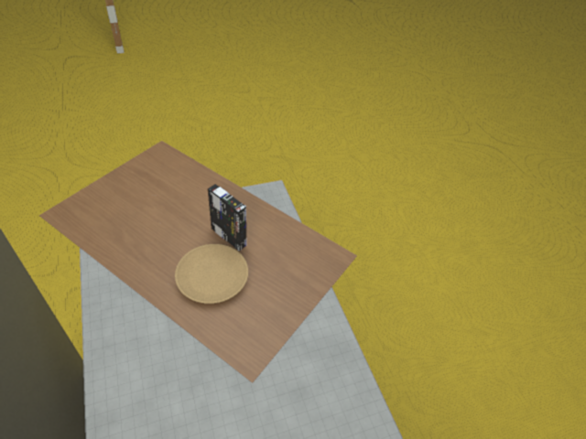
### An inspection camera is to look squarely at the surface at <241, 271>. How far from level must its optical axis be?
64 degrees.

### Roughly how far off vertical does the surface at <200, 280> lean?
90 degrees.

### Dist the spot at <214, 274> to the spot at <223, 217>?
132mm.

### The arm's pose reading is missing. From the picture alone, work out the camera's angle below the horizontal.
47 degrees.

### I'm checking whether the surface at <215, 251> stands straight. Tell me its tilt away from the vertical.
64 degrees.

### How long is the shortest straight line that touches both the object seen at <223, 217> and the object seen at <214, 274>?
12mm.

